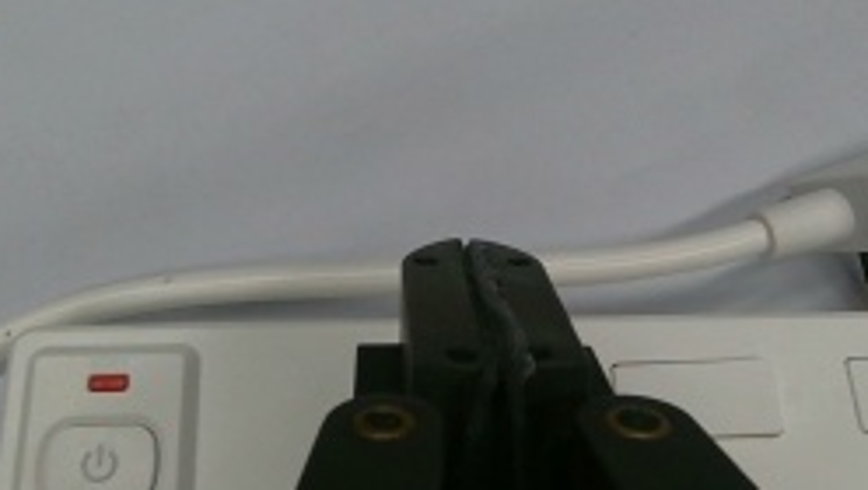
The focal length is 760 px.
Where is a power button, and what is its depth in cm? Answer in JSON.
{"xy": [99, 460], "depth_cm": 12.4}
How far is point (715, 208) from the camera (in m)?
0.176
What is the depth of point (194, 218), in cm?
16.9
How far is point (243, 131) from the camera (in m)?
0.176
